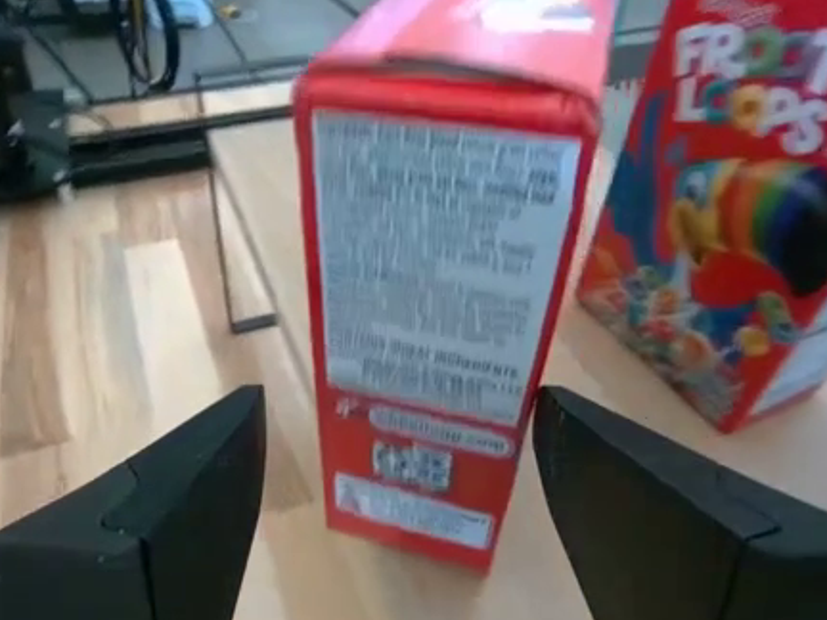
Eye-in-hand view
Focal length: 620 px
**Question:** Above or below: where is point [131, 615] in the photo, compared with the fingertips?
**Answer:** Point [131, 615] appears below the fingertips in the photo.

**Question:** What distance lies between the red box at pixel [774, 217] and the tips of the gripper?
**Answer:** 11.7 centimeters, roughly.

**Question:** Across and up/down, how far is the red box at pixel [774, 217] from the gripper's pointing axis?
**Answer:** Move 9.9 centimeters right and 2.3 centimeters up.

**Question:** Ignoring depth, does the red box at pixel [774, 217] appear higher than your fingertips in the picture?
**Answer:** Yes.

